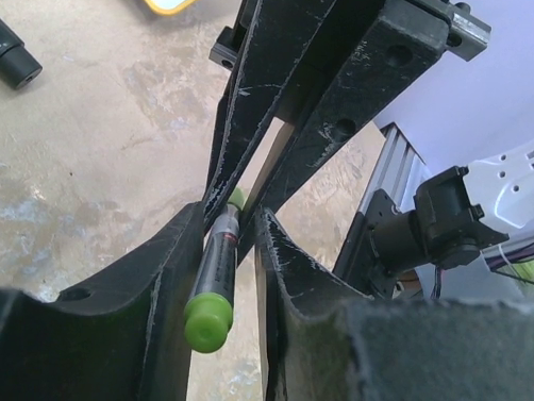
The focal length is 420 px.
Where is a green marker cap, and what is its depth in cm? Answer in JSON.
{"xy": [207, 313], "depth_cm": 8.4}
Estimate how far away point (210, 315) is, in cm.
8.4
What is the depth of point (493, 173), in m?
0.395
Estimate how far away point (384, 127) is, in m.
0.751
